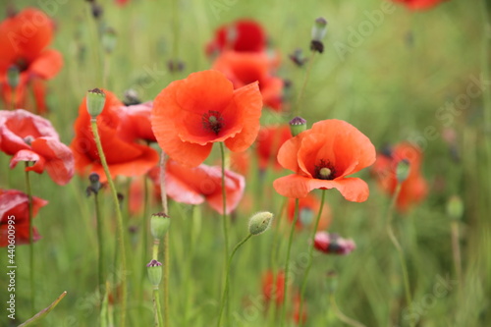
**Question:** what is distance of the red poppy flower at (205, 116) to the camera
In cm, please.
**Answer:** 56.2 cm.

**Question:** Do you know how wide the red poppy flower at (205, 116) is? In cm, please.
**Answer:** 6.8 cm.

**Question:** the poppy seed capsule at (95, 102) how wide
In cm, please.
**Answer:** 1.1 cm.

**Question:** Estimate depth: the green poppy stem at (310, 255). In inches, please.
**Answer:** 21.7 in.

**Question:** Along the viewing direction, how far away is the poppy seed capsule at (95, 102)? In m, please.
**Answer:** 0.503 m.

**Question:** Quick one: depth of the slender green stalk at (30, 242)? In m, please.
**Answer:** 0.562 m.

